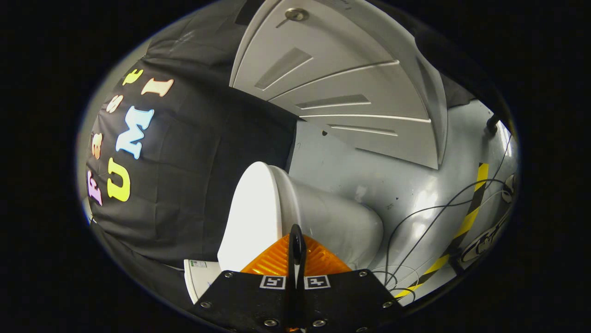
The distance between the camera and the grey floor at 332,162 comes out to 0.69 meters.
From the look of it, the white panelled door at 350,92 is 0.19 meters from the camera.
The real-world distance between the grey floor at 332,162 and the white panelled door at 350,92 is approximately 0.51 meters.
The additional distance from the camera to pixel 257,121, beyond pixel 242,278, is 0.93 meters.
Measured in 3D, the distance from pixel 200,251 to pixel 257,121 is 1.15 meters.
The distance separating pixel 218,90 and pixel 242,278 is roughly 1.16 meters.
The depth of pixel 200,251 is 0.74 meters.
Comparing how far pixel 343,128 and pixel 218,90 are from the camera, the nearer is pixel 343,128.
